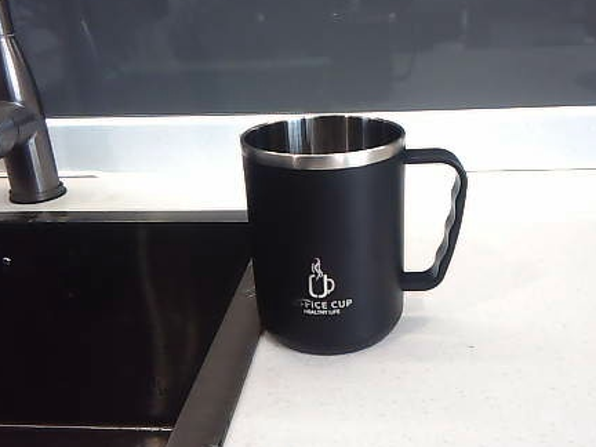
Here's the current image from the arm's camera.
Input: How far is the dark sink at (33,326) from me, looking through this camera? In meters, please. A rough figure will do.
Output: 0.55 m.
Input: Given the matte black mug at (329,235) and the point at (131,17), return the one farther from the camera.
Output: The point at (131,17).
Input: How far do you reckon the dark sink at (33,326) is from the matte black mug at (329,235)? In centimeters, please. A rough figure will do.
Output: 36 cm.
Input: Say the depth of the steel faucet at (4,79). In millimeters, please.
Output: 551 mm.
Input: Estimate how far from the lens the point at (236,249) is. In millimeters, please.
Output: 498 mm.
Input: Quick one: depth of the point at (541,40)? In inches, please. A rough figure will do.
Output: 22 in.
